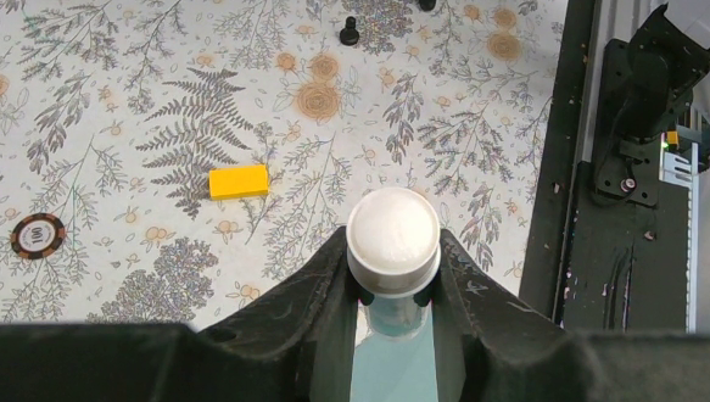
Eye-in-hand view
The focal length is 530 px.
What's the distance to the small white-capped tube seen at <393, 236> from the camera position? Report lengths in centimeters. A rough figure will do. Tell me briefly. Close to 10 cm.
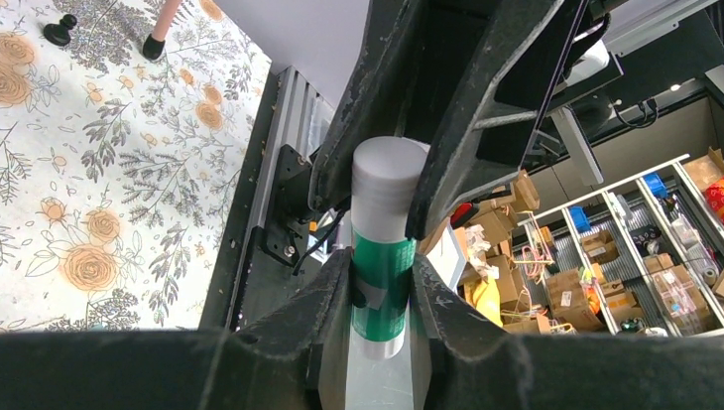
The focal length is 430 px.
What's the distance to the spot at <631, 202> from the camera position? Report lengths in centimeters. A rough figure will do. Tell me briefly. Close to 397 cm.
